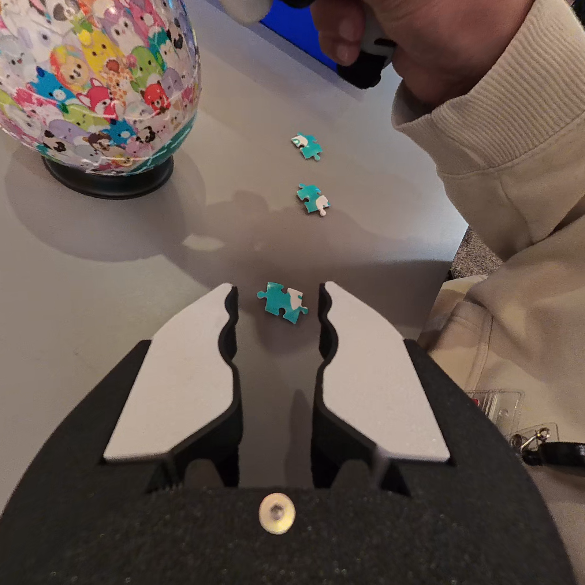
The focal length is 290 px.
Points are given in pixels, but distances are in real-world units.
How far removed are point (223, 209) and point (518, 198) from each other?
213 millimetres

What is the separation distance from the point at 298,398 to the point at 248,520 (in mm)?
151

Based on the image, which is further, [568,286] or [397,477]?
[568,286]

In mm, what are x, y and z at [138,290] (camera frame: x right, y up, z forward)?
(-103, 0, 192)

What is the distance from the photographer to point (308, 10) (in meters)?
0.38

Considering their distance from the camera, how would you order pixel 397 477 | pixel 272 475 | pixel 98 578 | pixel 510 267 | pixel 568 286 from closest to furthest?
pixel 98 578 → pixel 397 477 → pixel 272 475 → pixel 568 286 → pixel 510 267

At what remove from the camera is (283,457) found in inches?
6.79

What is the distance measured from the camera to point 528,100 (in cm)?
16.3

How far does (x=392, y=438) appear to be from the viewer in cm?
6.4

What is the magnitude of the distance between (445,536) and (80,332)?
195mm

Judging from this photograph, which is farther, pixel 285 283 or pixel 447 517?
pixel 285 283

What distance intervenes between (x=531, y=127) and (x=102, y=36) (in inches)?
8.64

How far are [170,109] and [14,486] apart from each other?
209 mm

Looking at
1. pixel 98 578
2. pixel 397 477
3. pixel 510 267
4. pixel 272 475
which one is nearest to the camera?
pixel 98 578

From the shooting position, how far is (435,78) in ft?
0.58

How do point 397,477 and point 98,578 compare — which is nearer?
point 98,578

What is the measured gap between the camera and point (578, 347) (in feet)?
0.63

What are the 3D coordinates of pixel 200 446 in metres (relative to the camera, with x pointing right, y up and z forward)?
(-0.021, -0.035, 0.063)

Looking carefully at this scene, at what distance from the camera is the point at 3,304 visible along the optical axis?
162 millimetres

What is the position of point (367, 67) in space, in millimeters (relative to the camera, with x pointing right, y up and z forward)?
(46, 140, 196)

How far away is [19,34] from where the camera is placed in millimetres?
125

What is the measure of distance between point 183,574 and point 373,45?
239 millimetres

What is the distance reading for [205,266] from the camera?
0.22m
